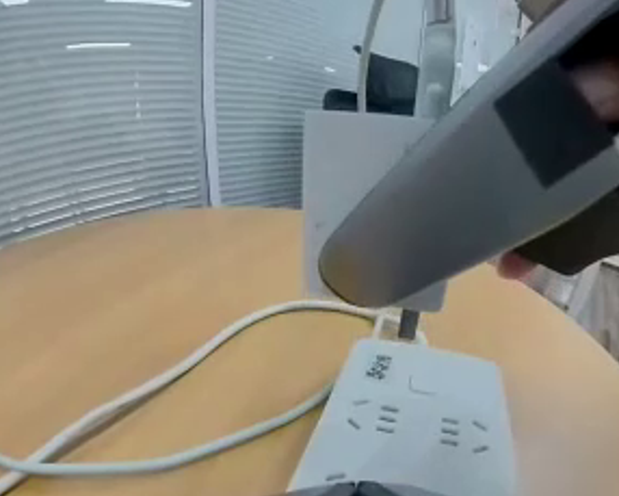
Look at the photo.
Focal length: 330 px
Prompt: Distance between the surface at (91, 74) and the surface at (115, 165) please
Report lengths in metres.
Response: 0.199

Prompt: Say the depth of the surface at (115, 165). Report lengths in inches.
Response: 27.5

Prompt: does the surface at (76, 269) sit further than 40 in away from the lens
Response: nope

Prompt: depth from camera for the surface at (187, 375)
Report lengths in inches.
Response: 7.3

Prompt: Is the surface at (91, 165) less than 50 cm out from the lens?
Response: nope

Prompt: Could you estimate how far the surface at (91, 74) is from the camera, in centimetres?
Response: 61.1

